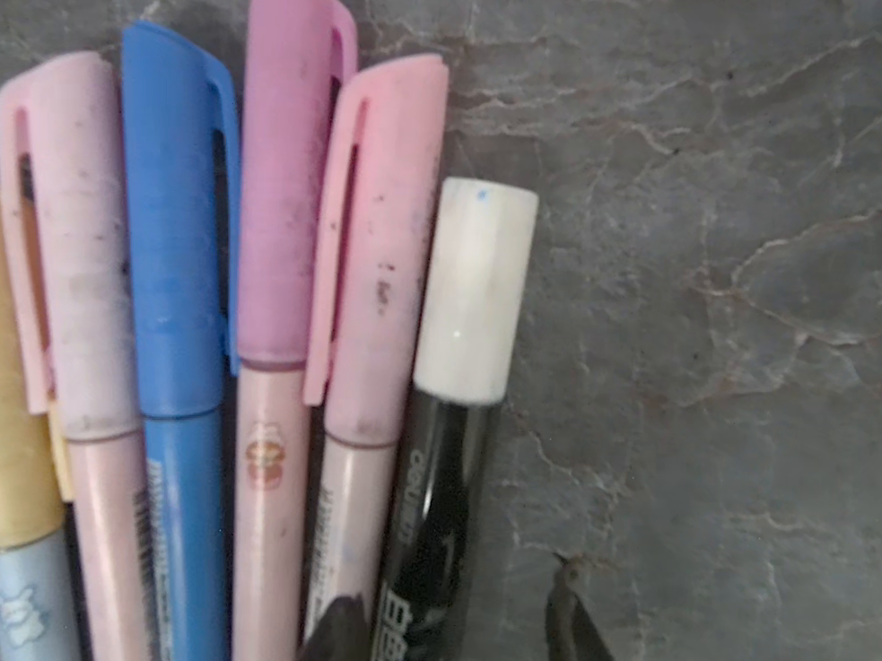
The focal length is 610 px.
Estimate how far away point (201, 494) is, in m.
0.10
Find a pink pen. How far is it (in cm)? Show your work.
Position in the image: (357, 479)
Opposite edges: (311, 335), (413, 349)
Apparent size = sqrt((413 - 311)^2 + (349 - 335)^2) = 103 px
True size: about 1.6 cm
Depth = focal length * true size / apparent size = 610 * 1.6 / 103 = 9.5 cm
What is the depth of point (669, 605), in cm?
10.9
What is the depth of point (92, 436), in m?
0.10
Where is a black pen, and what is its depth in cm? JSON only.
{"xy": [429, 515], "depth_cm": 9.7}
